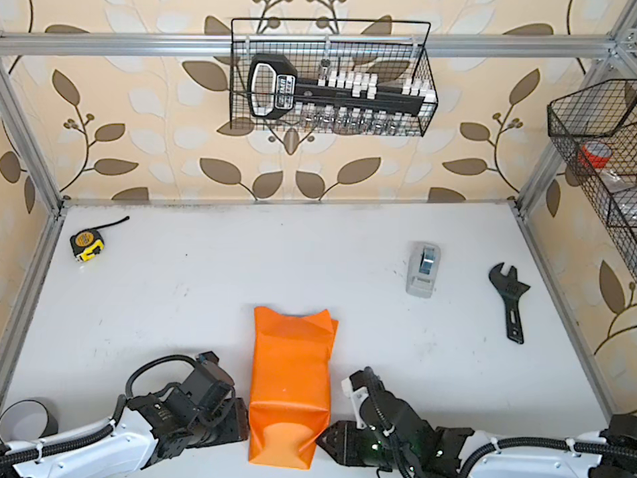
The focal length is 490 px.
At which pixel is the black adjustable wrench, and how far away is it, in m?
(509, 284), 1.058 m
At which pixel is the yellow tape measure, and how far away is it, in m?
(85, 244), 1.102 m
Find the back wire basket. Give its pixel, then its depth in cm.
(287, 76), 83.2 cm
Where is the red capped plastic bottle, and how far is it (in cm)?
(596, 154), 89.1 cm
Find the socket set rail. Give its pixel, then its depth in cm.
(275, 92), 86.2 cm
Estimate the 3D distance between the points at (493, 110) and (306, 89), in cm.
47.2
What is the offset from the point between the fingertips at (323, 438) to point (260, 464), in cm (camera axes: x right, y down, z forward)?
-11.0, 4.0, -1.3
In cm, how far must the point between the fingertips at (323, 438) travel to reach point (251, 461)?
13.1
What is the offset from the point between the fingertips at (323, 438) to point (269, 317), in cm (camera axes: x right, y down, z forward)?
-9.1, -19.8, 9.5
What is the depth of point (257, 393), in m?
0.85
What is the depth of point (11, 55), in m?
0.98
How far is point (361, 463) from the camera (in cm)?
76.8
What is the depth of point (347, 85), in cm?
83.8
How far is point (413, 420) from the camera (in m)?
0.68
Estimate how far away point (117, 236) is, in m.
1.18
